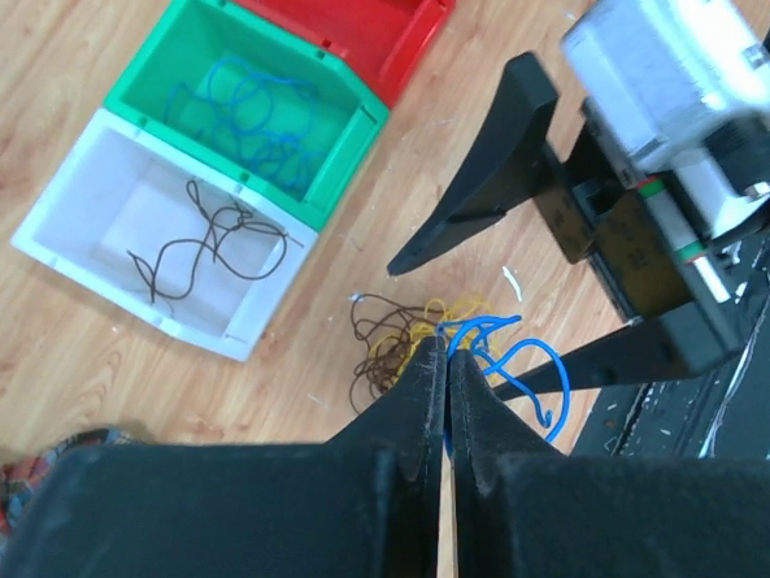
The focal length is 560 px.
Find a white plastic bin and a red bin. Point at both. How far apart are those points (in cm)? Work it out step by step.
White plastic bin: at (113, 209), depth ≈ 47.8 cm
Red bin: at (369, 12), depth ≈ 51.9 cm
Offset across the image ≈ 28.5 cm
Depth offset = 51.9 - 47.8 = 4.1 cm
Straight-line distance = √(offset across the image² + depth offset²) = √(28.5² + 4.1²) = 28.8 cm
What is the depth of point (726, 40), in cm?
12.1
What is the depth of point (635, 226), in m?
0.184
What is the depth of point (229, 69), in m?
0.506
